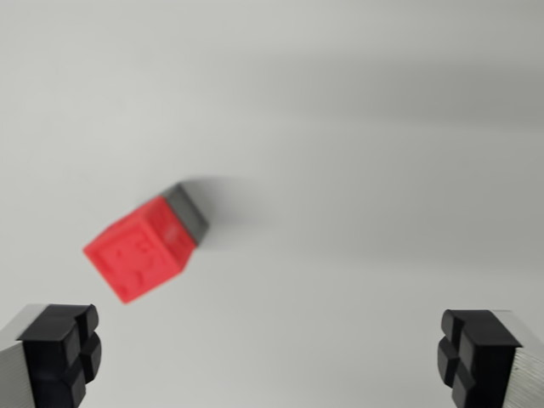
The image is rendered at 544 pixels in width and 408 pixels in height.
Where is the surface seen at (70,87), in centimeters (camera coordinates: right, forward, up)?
(-18.9, 39.5, 10.7)

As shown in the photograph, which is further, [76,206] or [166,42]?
[76,206]

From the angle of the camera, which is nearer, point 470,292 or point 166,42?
point 166,42

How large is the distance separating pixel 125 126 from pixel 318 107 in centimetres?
18.0

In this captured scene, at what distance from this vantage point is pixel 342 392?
473 millimetres

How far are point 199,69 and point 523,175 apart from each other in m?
0.31

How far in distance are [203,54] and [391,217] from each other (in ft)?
0.76

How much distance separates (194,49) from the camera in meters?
0.38

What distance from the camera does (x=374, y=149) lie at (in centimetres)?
40.2

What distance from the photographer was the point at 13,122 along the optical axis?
0.41 m

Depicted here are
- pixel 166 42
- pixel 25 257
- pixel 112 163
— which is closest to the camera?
pixel 166 42

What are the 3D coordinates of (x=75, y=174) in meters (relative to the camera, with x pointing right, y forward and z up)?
(-0.196, 0.418, 0.030)

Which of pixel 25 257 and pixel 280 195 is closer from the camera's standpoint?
pixel 280 195

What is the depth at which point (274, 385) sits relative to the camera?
474 mm

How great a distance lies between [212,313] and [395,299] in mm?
190

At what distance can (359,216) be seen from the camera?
0.42 m

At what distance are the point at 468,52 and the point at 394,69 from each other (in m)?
0.06

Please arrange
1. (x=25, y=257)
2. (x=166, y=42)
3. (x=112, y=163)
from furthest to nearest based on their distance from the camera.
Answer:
(x=25, y=257), (x=112, y=163), (x=166, y=42)

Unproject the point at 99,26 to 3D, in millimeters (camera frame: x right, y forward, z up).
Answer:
(-157, 380, 157)

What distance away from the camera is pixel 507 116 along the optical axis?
389mm

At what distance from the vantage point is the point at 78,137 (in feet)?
1.34

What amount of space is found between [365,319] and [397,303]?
0.04m

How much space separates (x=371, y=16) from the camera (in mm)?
371
